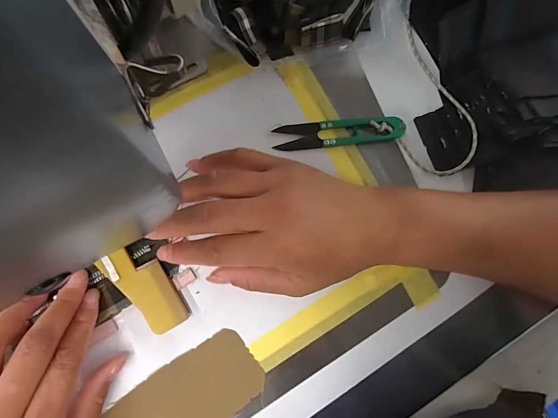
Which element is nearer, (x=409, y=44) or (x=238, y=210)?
(x=238, y=210)

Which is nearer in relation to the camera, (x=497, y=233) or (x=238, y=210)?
(x=238, y=210)

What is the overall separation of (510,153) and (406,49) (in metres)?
0.122

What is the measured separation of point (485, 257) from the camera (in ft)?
0.735

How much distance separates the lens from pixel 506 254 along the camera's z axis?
222mm

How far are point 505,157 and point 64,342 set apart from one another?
34.1 cm

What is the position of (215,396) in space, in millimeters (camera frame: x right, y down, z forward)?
(-46, 136, 239)

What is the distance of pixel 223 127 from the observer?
26.0 centimetres

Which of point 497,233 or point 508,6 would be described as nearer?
point 497,233

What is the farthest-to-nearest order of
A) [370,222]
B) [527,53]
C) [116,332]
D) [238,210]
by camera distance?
1. [527,53]
2. [116,332]
3. [370,222]
4. [238,210]

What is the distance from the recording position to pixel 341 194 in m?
0.211

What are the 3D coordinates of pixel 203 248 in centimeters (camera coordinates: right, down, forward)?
(-4.6, 2.4, 20.1)

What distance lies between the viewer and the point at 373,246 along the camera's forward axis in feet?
0.702

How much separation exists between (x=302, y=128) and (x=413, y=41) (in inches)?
5.05

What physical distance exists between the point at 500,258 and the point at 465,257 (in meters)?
0.025

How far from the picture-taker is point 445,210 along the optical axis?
0.726ft

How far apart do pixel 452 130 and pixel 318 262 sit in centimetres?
17.2

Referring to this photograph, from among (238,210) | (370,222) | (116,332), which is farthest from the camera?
(116,332)

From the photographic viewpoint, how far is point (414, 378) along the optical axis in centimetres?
29.0

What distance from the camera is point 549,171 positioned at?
0.259 m

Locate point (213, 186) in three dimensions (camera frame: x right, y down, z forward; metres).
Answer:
(-0.039, -0.014, 0.200)

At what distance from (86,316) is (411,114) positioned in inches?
11.40

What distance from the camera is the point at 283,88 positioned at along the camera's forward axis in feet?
0.883
